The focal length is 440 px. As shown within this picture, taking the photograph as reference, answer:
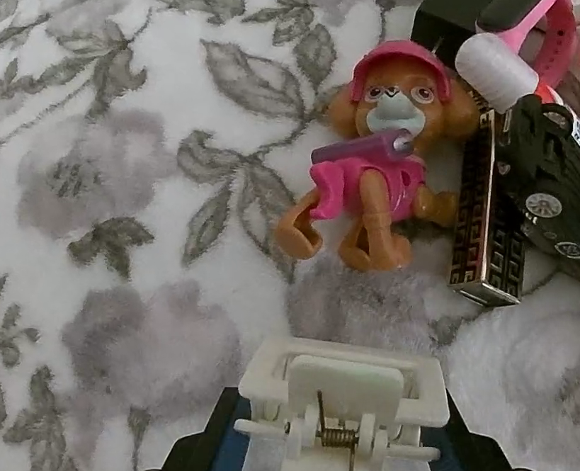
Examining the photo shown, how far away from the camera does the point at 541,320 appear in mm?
128

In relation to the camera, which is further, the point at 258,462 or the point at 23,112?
the point at 23,112

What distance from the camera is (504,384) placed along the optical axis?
12.2 cm

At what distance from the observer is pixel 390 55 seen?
0.13 meters

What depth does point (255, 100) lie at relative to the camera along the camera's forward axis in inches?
6.52

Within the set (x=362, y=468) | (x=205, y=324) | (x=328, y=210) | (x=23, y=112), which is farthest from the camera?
(x=23, y=112)

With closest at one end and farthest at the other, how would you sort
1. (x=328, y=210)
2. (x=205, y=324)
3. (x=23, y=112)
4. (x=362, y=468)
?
1. (x=362, y=468)
2. (x=328, y=210)
3. (x=205, y=324)
4. (x=23, y=112)

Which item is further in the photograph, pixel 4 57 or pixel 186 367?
pixel 4 57

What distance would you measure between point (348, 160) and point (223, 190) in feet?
0.18

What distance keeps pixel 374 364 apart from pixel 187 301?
0.07m

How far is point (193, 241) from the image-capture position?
0.15 m

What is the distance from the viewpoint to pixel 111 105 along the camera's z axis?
0.566 feet

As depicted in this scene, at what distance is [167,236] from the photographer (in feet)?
0.49

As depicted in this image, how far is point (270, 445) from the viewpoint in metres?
0.12

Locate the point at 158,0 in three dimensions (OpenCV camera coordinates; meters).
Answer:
(-0.070, -0.123, 0.196)

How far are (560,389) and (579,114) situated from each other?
0.12 meters

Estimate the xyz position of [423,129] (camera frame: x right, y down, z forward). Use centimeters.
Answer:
(4.0, -3.3, 12.6)

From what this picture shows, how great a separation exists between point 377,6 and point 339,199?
0.402ft

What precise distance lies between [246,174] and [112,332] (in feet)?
0.24

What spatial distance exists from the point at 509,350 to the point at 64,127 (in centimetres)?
19.7

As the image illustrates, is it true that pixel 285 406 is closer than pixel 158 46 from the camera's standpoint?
Yes

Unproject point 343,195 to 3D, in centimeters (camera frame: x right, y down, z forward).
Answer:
(1.4, -1.1, 11.5)

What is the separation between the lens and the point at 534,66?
163 millimetres
